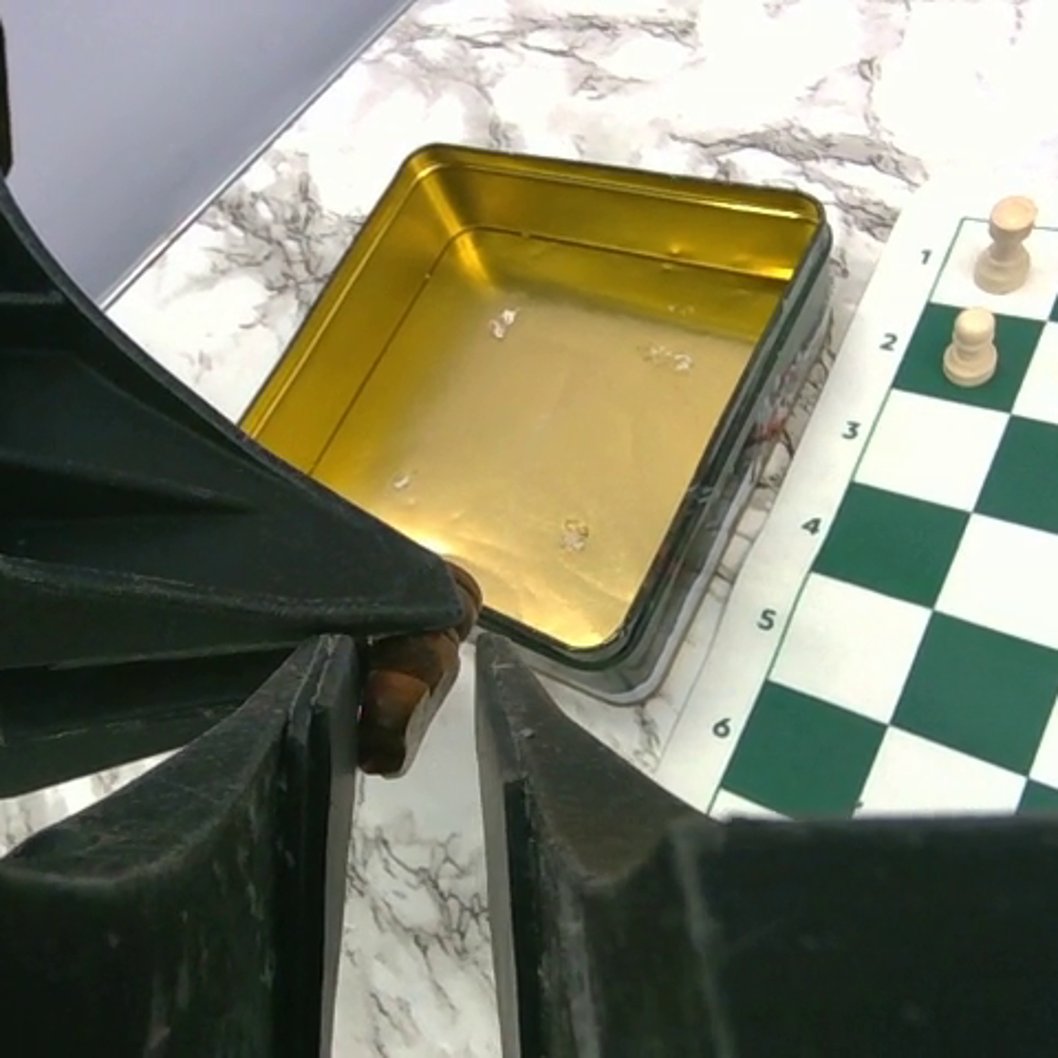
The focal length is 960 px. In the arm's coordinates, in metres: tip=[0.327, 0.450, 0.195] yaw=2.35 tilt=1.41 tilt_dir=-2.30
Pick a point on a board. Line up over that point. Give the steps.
Board: at (1048, 622)
Going straight down, the gripper lands at: (420, 664)
Error right in the image ≈ 0.128 m
Error up in the image ≈ 0.057 m
Image right, in the arm's axes = (cos(yaw), sin(yaw)) = (cos(2.35), sin(2.35)) = (-0.703, 0.711)
Image up, in the arm's axes = (-sin(yaw), cos(yaw)) = (-0.711, -0.703)
Move = error right × image right + error up × image up = 0.128 × (-0.703, 0.711) + 0.057 × (-0.711, -0.703) = (-0.131, 0.051) m
New position = tip + move = (0.327, 0.450) + (-0.131, 0.051) = (0.196, 0.501) m
Length of the move = √((-0.131)² + 0.051²) = 0.141 m
Already lined up (within 0.02 m)? 0.141 ≥ 0.02, so no
